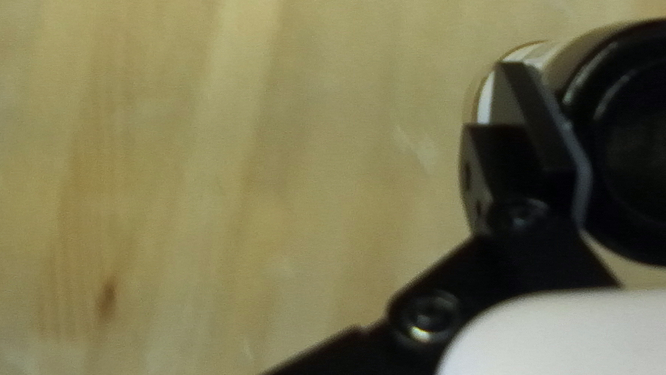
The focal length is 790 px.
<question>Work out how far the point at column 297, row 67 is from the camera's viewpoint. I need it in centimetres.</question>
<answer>Around 38.0 cm.</answer>
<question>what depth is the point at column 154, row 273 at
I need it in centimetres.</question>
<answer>Around 39.0 cm.</answer>
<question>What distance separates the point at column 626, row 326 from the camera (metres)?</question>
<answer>Around 0.090 m.</answer>
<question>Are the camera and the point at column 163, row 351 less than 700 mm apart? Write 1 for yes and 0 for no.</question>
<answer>1</answer>
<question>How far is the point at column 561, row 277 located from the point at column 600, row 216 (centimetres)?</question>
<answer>Around 3.4 cm.</answer>
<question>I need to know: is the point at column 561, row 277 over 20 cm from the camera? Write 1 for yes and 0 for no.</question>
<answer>0</answer>
